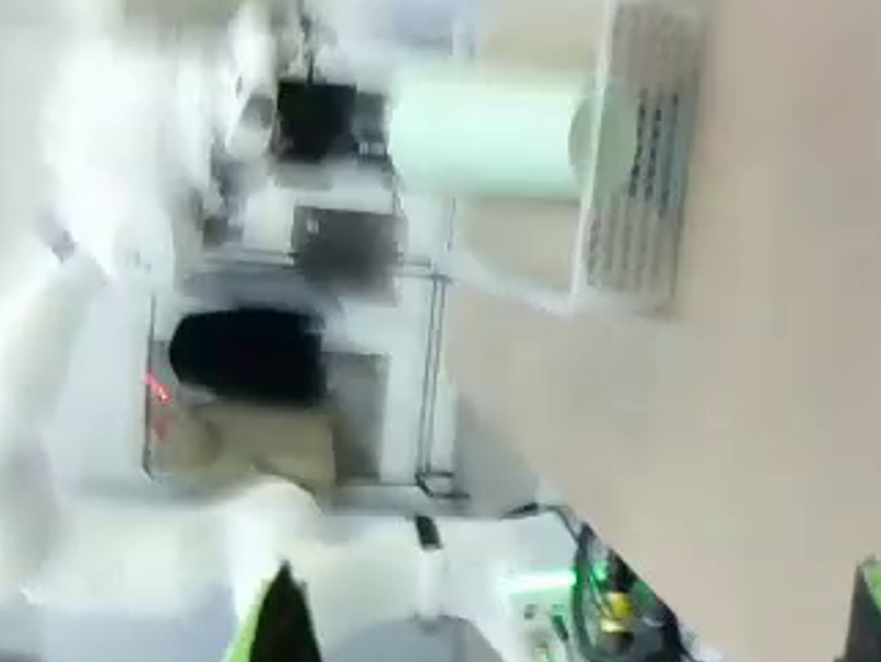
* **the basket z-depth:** 590 mm
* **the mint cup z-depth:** 614 mm
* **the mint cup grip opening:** 78 mm
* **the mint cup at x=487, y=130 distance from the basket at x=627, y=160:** 91 mm
